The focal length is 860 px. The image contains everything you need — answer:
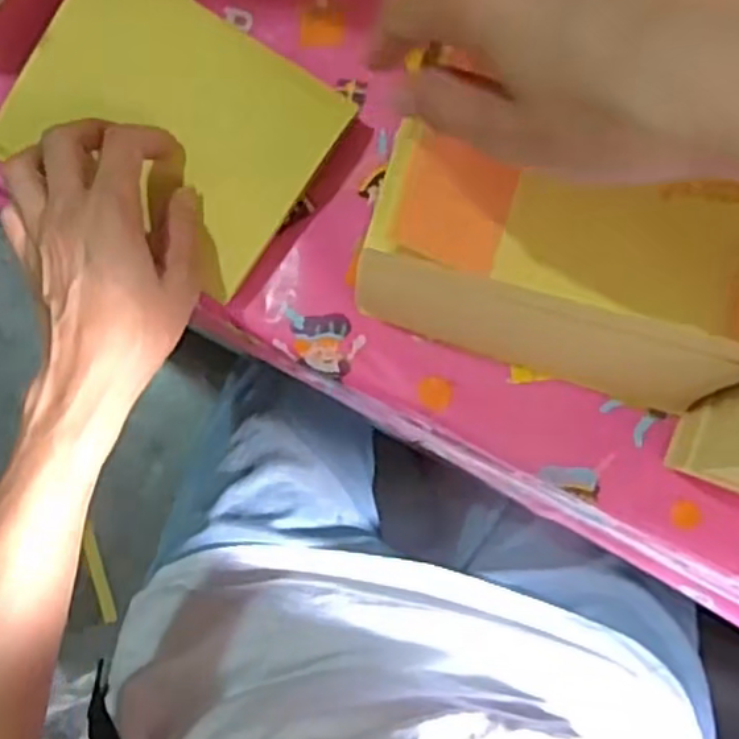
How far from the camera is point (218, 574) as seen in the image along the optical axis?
1.909 feet

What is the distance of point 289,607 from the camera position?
1.807ft

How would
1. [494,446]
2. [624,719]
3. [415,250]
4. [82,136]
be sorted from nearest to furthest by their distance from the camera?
[415,250] < [82,136] < [494,446] < [624,719]

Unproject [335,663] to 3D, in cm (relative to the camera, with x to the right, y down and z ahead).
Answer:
(-2.4, 18.5, 54.4)

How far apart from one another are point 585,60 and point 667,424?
0.253 meters

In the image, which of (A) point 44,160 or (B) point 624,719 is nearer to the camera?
(A) point 44,160

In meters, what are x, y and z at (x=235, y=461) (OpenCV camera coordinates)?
(-0.101, 0.068, 0.625)

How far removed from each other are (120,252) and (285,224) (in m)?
0.112

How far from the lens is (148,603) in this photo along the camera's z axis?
22.98 inches

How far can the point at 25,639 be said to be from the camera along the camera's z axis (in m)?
0.333

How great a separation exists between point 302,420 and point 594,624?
0.236m

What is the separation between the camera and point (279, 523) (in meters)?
0.605

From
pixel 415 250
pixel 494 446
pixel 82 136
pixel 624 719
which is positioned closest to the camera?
pixel 415 250

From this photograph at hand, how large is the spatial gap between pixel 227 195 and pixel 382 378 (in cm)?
12.0

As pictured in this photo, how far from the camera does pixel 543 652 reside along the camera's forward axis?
22.67 inches

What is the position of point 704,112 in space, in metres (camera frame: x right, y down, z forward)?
(0.076, -0.061, 0.227)

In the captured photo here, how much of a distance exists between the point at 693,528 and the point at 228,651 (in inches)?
10.62

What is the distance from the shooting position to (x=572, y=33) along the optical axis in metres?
0.236

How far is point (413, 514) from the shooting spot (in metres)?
1.134

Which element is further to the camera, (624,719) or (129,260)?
(624,719)

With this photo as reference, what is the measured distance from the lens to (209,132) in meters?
0.428

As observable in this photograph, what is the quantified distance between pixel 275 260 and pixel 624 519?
8.25 inches

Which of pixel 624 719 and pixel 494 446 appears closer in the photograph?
pixel 494 446
